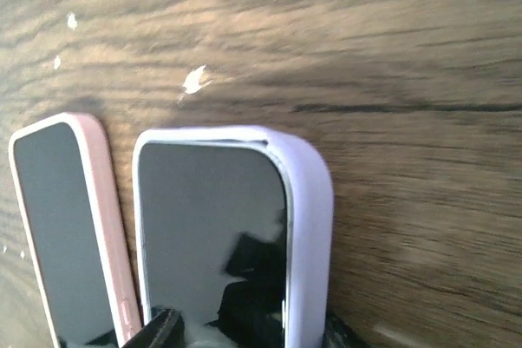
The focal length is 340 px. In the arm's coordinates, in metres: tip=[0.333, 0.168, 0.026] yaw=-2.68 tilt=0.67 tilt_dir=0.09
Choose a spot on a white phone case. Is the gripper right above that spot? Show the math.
White phone case: pixel (303, 169)
Spot straight below the gripper: (248, 330)
Gap right in the image ≈ 0.016 m
Gap up in the image ≈ 0.047 m
Image right, in the arm's axes = (cos(yaw), sin(yaw)) = (cos(-2.68), sin(-2.68)) = (-0.895, -0.445)
Image up, in the arm's axes = (-sin(yaw), cos(yaw)) = (0.445, -0.895)
Move = gap right × image right + gap up × image up = 0.016 × (-0.895, -0.445) + 0.047 × (0.445, -0.895) = (0.007, -0.049) m
New position = tip + move = (0.333, 0.168) + (0.007, -0.049) = (0.340, 0.119) m
Distance to move = √(0.007² + (-0.049)²) = 0.049 m
Lined up (within 0.02 m)? 0.049 ≥ 0.02, so no
